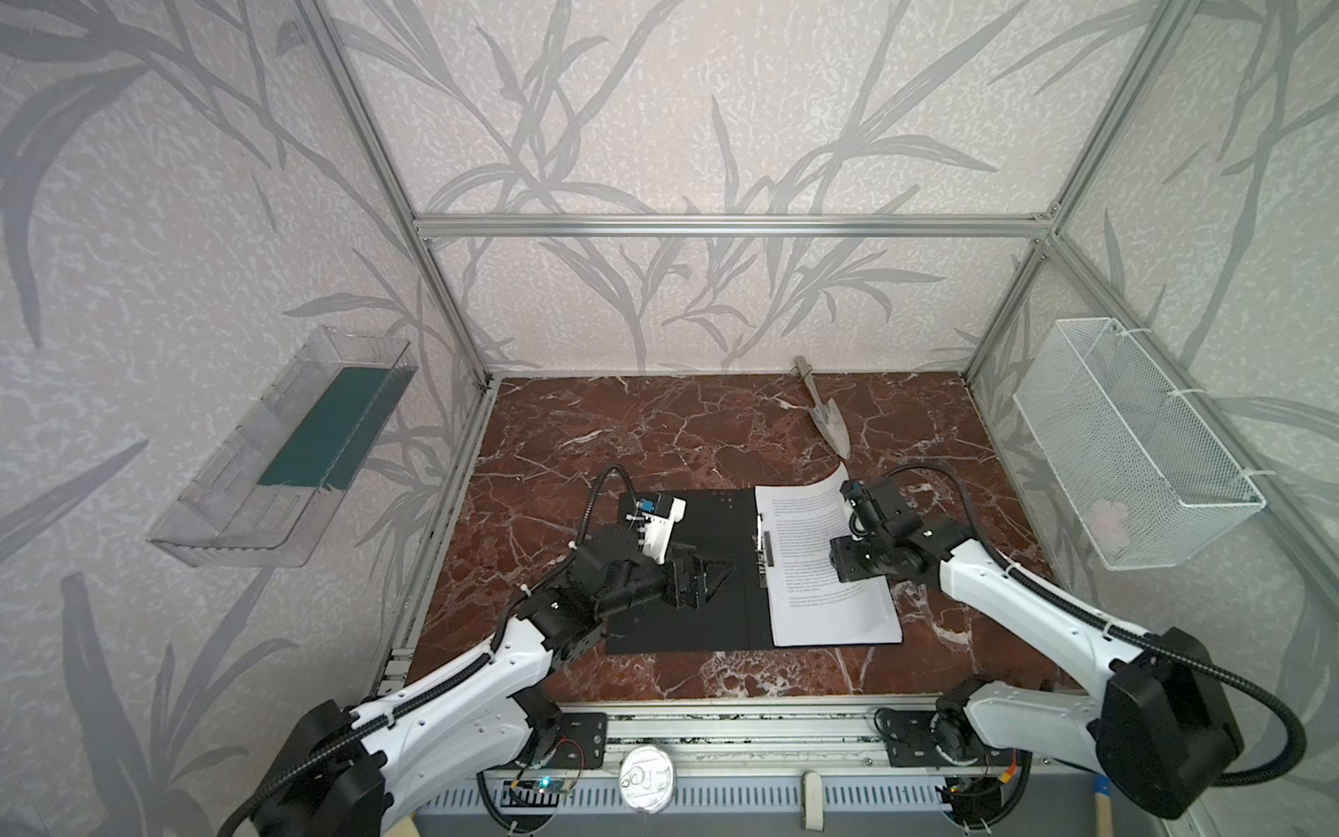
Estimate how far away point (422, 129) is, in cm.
84.6
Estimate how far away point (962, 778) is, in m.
0.766
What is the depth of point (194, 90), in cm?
57.3
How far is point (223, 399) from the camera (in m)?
0.610
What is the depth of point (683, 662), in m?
0.829
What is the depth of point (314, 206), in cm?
75.1
